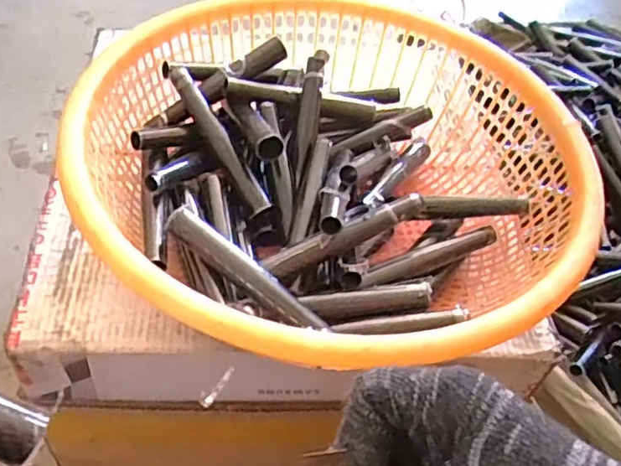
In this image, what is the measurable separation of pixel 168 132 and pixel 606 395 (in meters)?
0.663

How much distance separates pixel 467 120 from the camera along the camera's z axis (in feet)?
2.007

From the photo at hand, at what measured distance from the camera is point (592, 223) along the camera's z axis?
444 millimetres

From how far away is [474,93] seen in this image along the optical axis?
0.598 metres

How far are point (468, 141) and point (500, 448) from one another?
42.9 centimetres

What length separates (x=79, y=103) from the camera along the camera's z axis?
1.516 feet

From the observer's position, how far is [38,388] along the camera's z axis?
0.504 metres

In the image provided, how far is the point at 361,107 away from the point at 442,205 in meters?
0.130

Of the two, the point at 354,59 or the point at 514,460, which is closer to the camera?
the point at 514,460

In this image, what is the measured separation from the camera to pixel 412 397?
0.821 feet

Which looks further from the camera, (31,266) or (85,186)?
(31,266)

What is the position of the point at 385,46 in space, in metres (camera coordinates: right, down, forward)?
(0.076, -0.190, 0.629)

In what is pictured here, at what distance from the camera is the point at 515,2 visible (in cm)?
141.9

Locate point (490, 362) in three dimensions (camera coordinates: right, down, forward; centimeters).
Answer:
(14.8, 10.6, 50.9)

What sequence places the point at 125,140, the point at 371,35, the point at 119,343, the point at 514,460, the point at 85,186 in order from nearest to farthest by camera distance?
1. the point at 514,460
2. the point at 85,186
3. the point at 119,343
4. the point at 125,140
5. the point at 371,35

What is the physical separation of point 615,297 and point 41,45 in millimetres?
1093

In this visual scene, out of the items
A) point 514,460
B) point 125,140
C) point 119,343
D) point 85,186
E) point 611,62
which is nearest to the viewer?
point 514,460

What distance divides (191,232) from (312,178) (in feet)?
0.418

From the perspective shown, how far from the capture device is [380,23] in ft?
2.023

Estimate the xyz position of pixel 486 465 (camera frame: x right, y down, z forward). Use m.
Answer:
(0.065, 0.086, 0.229)

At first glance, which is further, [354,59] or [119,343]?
[354,59]

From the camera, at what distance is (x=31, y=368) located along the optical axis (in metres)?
0.492

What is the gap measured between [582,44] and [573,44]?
1.7cm
